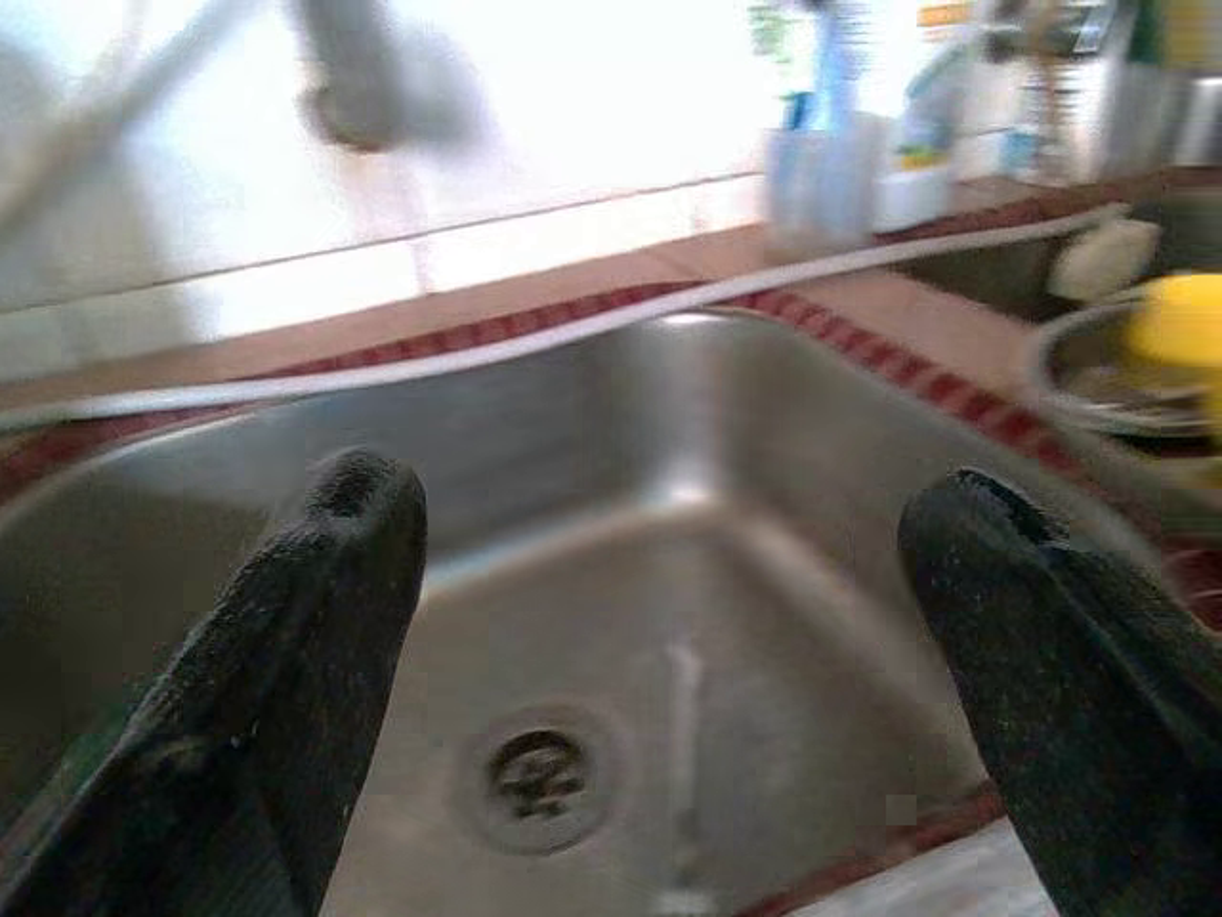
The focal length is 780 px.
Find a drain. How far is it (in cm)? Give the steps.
Pixel: (541, 774)
Edges: (459, 780), (611, 780)
Apparent span = 611 - 459 = 152 px
True span ~ 7.1 cm
Distance = focal length * true span / apparent span = 780 * 7.1 / 152 = 36.4 cm
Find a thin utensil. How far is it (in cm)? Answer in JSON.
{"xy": [680, 726], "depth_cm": 37.5}
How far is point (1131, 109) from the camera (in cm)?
53.8
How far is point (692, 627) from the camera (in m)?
0.426
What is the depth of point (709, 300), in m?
0.423
